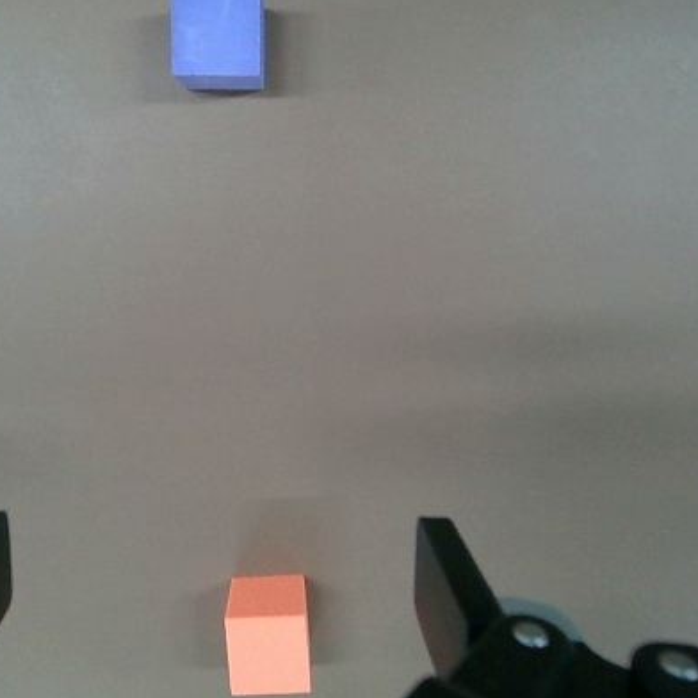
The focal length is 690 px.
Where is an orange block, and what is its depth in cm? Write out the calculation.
Pixel: (271, 634)
Endpoints: (225, 637), (308, 633)
Apparent size = sqrt((308 - 225)**2 + (637 - 633)**2) = 83 px
Physical size ~ 6.2 cm
Depth = focal length * physical size / apparent size = 690 * 6.2 / 83 = 51.5 cm
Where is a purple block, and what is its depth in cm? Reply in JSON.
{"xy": [219, 34], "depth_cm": 45.8}
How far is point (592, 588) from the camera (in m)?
0.560
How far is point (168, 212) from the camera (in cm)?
53.5
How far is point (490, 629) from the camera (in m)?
0.109
